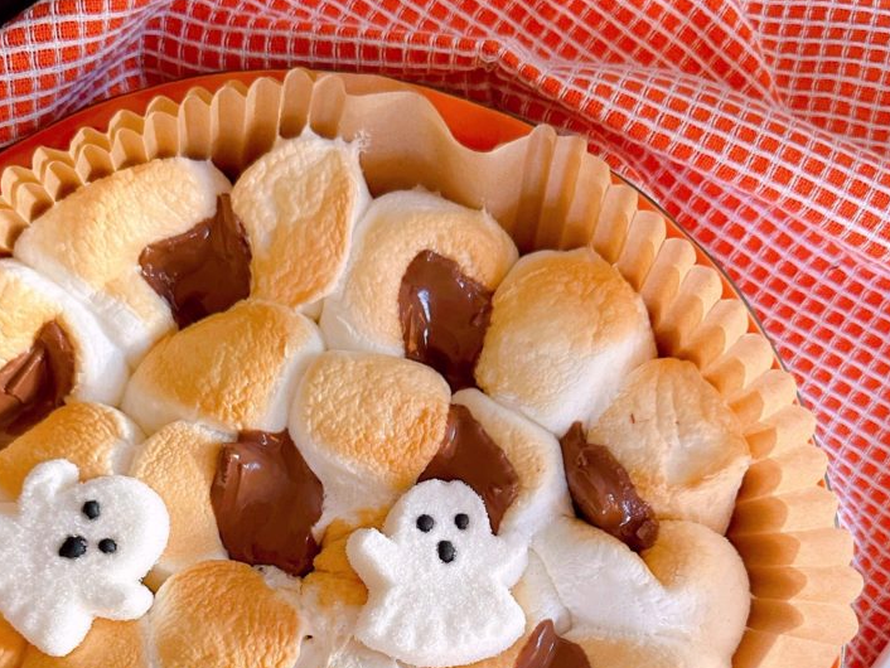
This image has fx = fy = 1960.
1. For my lab report, what is the width of the golden browned marshmallow @ (117, 242)? Roughly is fine. Say it as you would aloud.
thirty-four millimetres
